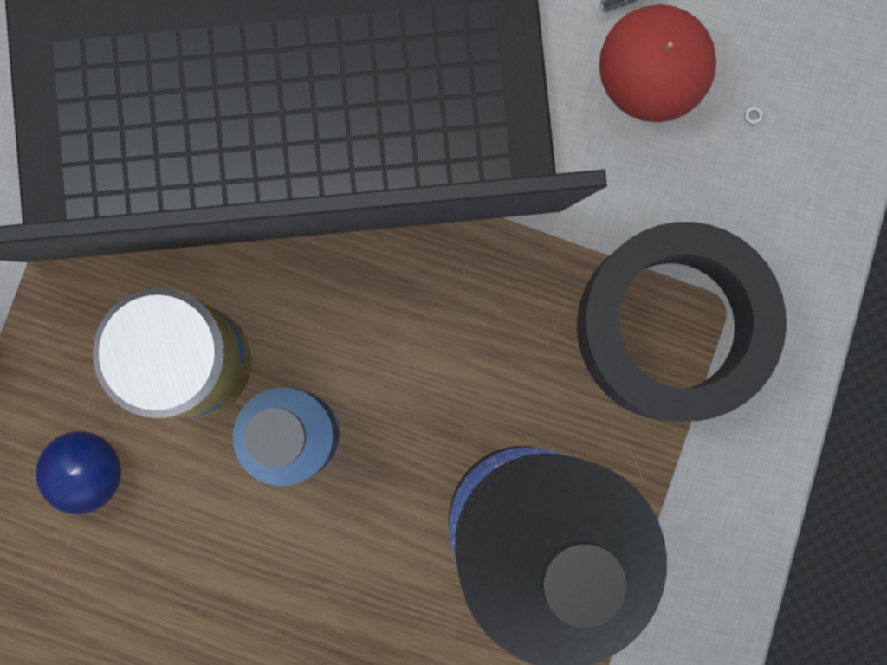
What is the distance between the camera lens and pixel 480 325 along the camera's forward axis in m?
0.806

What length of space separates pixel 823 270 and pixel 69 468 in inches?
17.93

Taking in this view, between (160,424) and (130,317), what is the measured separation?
0.440ft

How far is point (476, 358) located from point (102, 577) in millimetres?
256

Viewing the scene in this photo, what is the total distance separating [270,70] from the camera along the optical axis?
31.52 inches

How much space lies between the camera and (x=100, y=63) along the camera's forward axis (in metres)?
0.799

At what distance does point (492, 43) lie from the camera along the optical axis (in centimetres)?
80.4

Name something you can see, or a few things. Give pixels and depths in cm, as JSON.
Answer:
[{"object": "can", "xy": [171, 356], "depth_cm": 68.0}]

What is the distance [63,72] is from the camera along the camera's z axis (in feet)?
2.624

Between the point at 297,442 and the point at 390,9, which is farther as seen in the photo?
the point at 390,9

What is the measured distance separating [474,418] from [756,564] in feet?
0.620

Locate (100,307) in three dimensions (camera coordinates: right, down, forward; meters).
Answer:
(-0.205, -0.015, 0.803)

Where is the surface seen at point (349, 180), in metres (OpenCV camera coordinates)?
(-0.056, -0.090, 0.797)

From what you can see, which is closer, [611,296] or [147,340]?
[147,340]

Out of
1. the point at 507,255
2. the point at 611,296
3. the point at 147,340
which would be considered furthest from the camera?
the point at 507,255

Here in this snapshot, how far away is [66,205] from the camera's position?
0.794 m

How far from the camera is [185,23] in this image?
803 millimetres

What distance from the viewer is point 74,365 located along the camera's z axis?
80.1 centimetres
